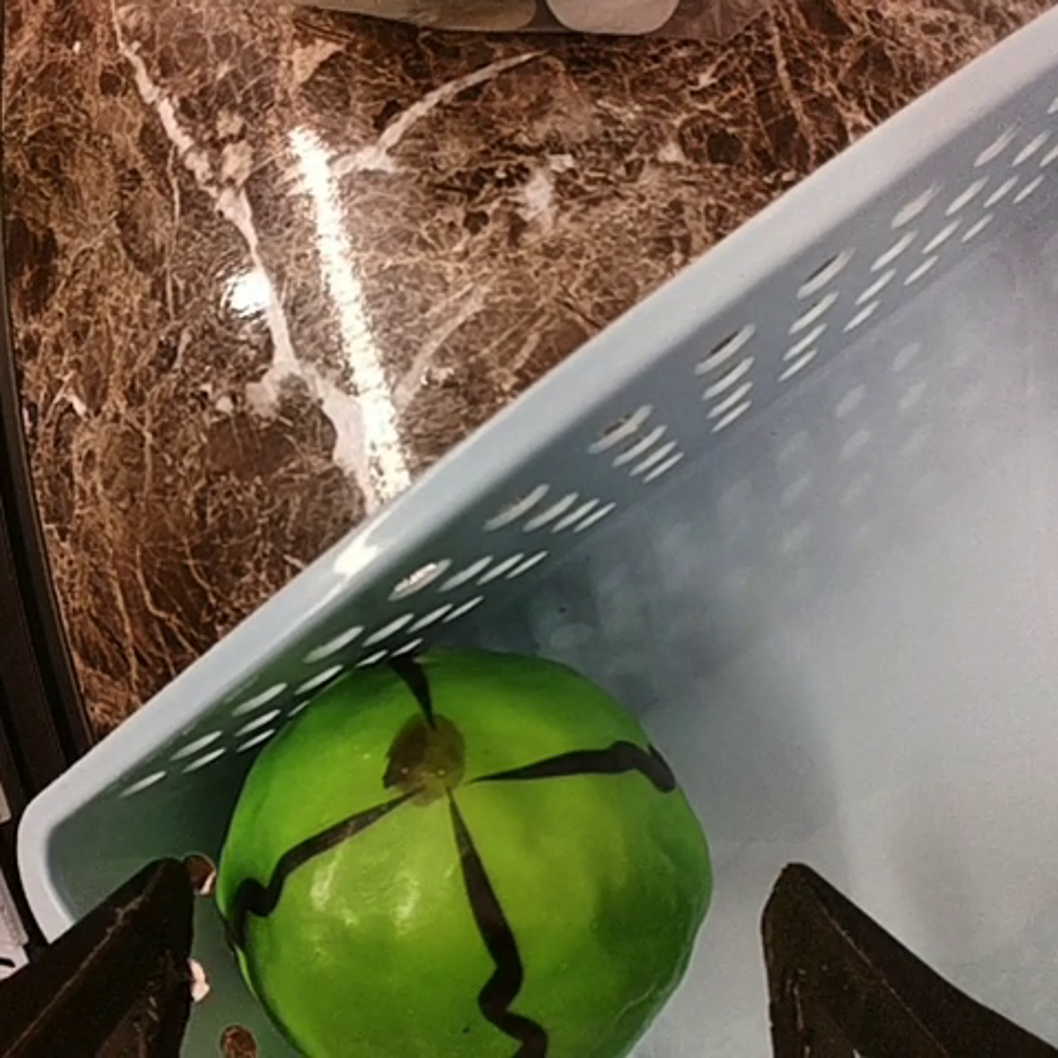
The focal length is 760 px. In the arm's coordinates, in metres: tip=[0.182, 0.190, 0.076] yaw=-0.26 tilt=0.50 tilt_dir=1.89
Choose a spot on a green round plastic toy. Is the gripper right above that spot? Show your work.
Green round plastic toy: pixel (466, 871)
Spot straight below the gripper: (480, 913)
Error right in the image: about 0.002 m
Error up in the image: about 0.012 m
Image right, in the arm's axes = (cos(yaw), sin(yaw)) = (cos(-0.26), sin(-0.26)) = (0.966, -0.257)
Image up, in the arm's axes = (-sin(yaw), cos(yaw)) = (0.257, 0.966)
Move = error right * image right + error up * image up = 0.002 * (0.966, -0.257) + 0.012 * (0.257, 0.966) = (0.005, 0.011) m
Goal = tip + move = (0.182, 0.190) + (0.005, 0.011) = (0.187, 0.201) m
Length of the move = sqrt(0.005^2 + 0.011^2) = 0.012 m
Lined up (within 0.02 m)? 0.012 < 0.02, so yes
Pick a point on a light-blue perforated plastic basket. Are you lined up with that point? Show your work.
Light-blue perforated plastic basket: pixel (854, 508)
Spot straight below the gripper: (480, 913)
Error right in the image: about 0.058 m
Error up in the image: about 0.055 m
Image right, in the arm's axes = (cos(yaw), sin(yaw)) = (cos(-0.26), sin(-0.26)) = (0.966, -0.257)
Image up, in the arm's axes = (-sin(yaw), cos(yaw)) = (0.257, 0.966)
Move = error right * image right + error up * image up = 0.058 * (0.966, -0.257) + 0.055 * (0.257, 0.966) = (0.070, 0.038) m
Goal = tip + move = (0.182, 0.190) + (0.070, 0.038) = (0.252, 0.228) m
Length of the move = sqrt(0.070^2 + 0.038^2) = 0.080 m
Lined up (within 0.02 m)? 0.080 >= 0.02, so no
